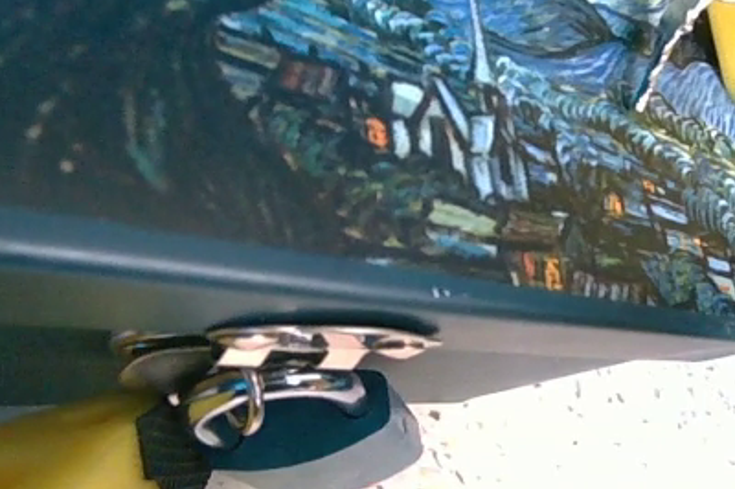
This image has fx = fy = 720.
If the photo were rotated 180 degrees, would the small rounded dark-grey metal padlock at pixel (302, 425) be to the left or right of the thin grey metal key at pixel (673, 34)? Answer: right
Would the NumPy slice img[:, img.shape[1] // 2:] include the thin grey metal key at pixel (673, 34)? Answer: yes
